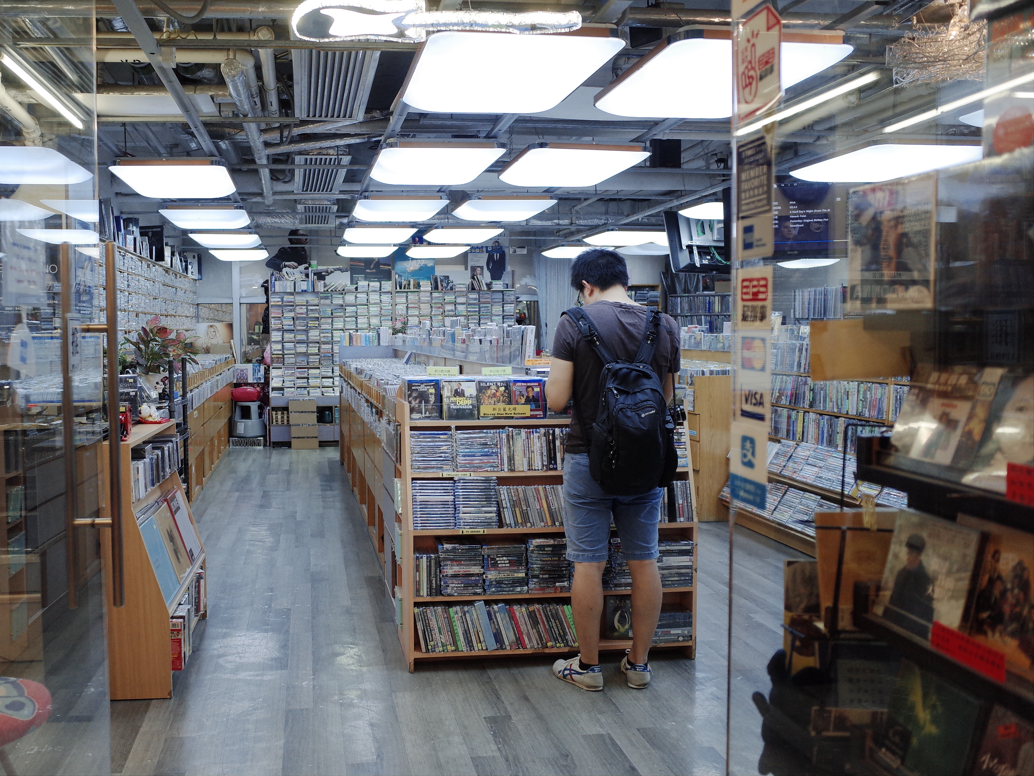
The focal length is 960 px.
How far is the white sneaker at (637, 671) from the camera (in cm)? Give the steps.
Opposite edges: (628, 657), (629, 686)
True size across the view ≈ 11.8 cm
Size in the image = √((629 − 628)² + (686 − 657)²) = 29 px
Distance = focal length × true size ÷ size in the image = 960 × 11.8 ÷ 29 = 390.6 cm
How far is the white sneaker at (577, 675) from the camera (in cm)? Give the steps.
Opposite edges: (553, 664), (603, 686)
True size across the view ≈ 21.1 cm
Size in the image = √((603 − 553)² + (686 − 664)²) = 55 px
Distance = focal length × true size ÷ size in the image = 960 × 21.1 ÷ 55 = 368.3 cm
